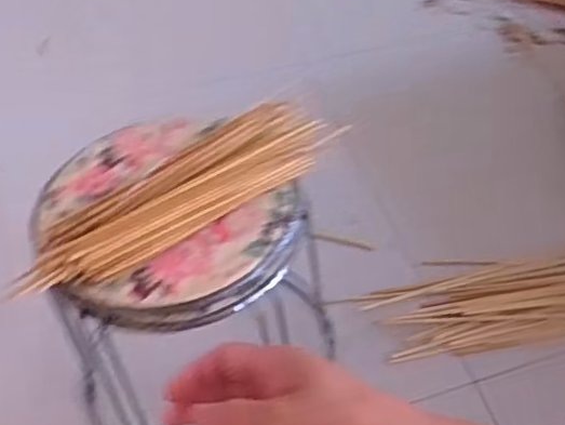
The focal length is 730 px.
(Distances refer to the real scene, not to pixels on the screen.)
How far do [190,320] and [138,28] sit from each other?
3.539 feet

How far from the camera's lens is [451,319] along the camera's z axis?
3.403 ft

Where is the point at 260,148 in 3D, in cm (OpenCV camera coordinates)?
(-2.3, -7.0, 82.1)

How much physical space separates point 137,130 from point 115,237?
7.78 inches

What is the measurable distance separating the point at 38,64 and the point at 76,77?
3.08 inches

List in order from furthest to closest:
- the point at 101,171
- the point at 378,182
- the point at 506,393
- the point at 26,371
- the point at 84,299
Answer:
the point at 378,182 → the point at 26,371 → the point at 506,393 → the point at 101,171 → the point at 84,299

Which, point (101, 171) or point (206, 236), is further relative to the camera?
point (101, 171)

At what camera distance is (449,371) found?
99.7 cm

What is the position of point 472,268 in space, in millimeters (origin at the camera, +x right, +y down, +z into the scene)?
(287, 85, 1074)

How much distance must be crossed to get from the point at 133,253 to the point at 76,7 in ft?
3.38

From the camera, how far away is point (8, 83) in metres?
1.62

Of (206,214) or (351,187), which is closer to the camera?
(206,214)

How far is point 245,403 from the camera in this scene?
0.37 meters

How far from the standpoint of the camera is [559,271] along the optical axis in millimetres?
1058

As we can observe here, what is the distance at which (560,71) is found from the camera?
1.38m

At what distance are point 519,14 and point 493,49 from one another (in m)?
0.09

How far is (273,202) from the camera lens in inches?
31.45

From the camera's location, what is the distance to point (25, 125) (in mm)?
1587

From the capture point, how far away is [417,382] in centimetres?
101.8

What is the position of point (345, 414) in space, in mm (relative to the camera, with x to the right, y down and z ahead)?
(31, 99, 350)

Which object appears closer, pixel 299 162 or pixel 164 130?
pixel 299 162

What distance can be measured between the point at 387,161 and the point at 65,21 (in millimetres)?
747

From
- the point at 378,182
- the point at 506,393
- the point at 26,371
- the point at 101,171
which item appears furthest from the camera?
the point at 378,182
